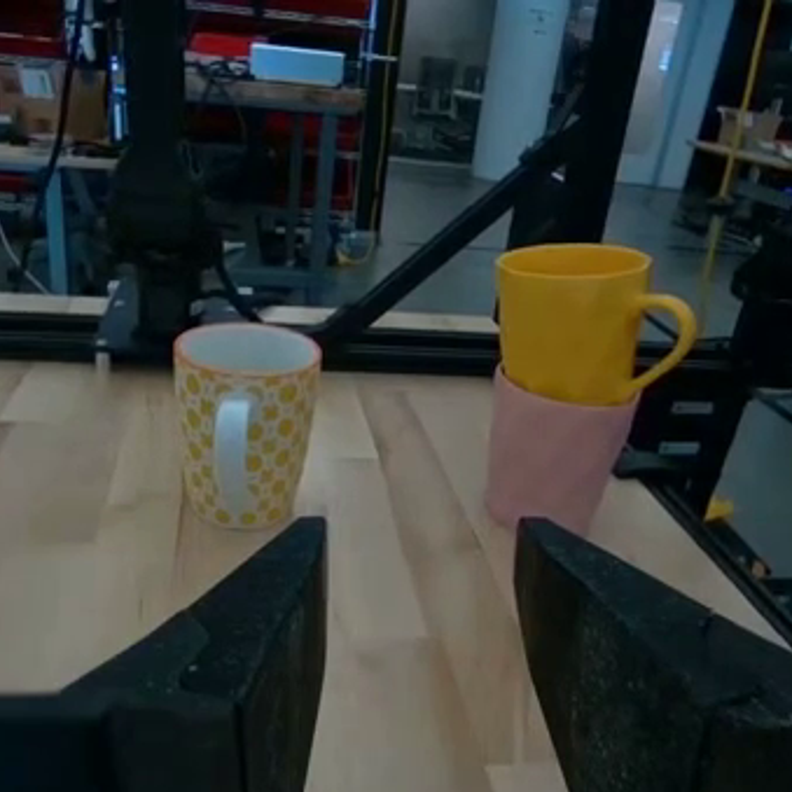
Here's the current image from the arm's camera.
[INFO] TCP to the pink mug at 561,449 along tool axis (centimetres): 32.4
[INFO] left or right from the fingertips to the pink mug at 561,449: right
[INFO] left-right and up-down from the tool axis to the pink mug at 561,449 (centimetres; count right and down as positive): 10.6, 11.1
